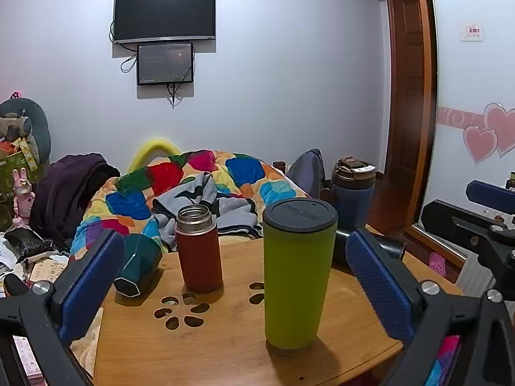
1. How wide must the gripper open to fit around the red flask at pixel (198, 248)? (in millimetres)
59 millimetres
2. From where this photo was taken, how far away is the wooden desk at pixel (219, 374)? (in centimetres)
21.9 centimetres
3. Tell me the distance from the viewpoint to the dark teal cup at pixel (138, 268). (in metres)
0.349 metres
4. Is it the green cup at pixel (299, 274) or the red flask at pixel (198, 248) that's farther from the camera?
the red flask
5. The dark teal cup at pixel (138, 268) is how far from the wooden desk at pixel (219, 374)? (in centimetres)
19.5 centimetres
